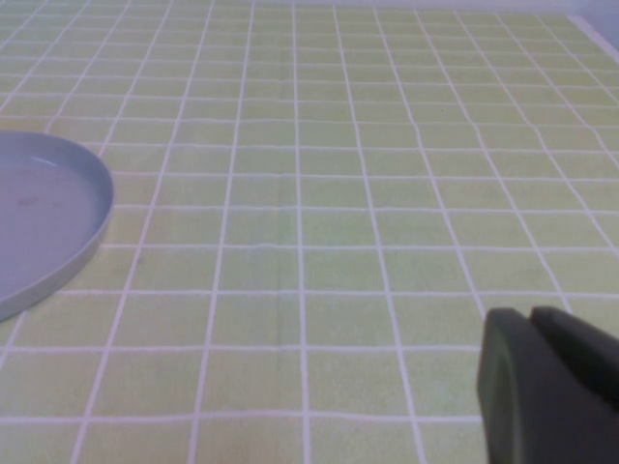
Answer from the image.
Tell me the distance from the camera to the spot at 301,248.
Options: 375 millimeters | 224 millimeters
375 millimeters
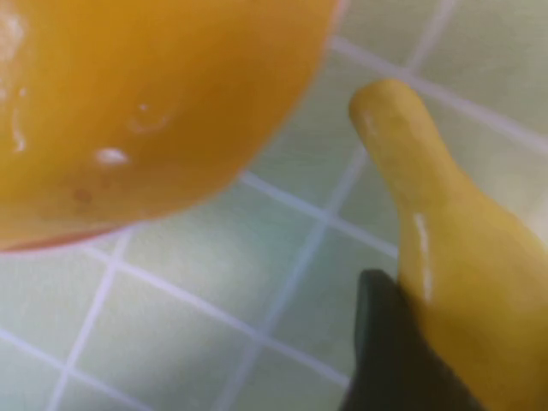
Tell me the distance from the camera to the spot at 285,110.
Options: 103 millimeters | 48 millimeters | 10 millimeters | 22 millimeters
103 millimeters
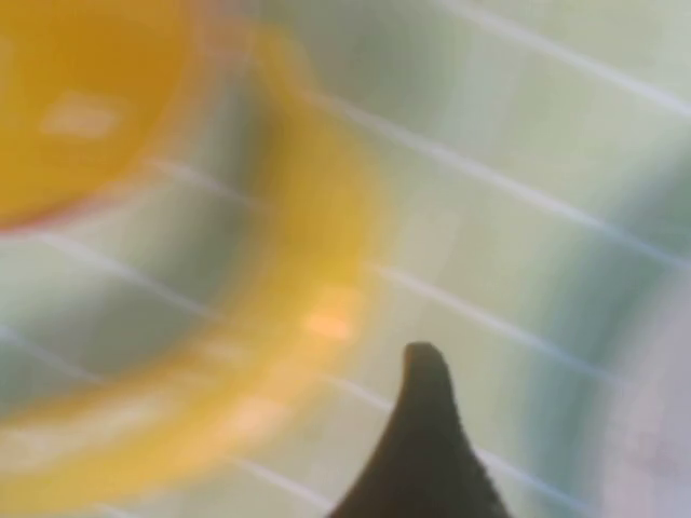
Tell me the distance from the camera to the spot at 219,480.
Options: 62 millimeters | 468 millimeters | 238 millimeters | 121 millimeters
238 millimeters
